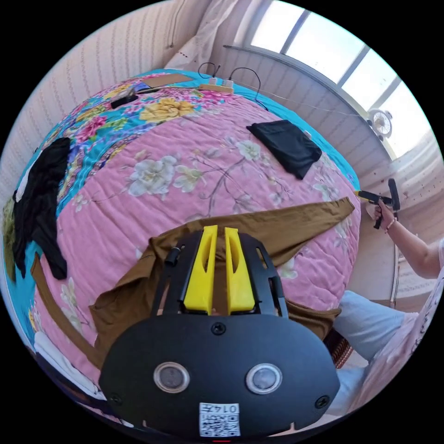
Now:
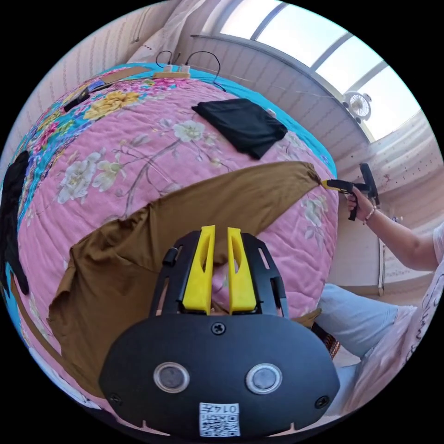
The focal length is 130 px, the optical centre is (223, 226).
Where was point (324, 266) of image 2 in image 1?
[346, 272]
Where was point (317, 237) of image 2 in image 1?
[342, 247]
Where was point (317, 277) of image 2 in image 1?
[341, 279]
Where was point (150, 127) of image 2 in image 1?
[218, 142]
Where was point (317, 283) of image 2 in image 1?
[340, 284]
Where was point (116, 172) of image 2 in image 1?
[197, 178]
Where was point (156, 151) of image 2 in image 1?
[228, 166]
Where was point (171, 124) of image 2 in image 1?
[234, 141]
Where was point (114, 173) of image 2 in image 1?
[195, 178]
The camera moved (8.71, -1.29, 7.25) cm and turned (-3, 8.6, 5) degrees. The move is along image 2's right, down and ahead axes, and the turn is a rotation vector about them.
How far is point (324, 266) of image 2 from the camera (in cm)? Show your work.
In image 1: (346, 272)
Lens distortion: too large to triangulate
Depth ≈ 28.1 cm
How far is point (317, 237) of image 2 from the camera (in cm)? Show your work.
In image 1: (342, 247)
Lens distortion: too large to triangulate
Depth ≈ 29.2 cm
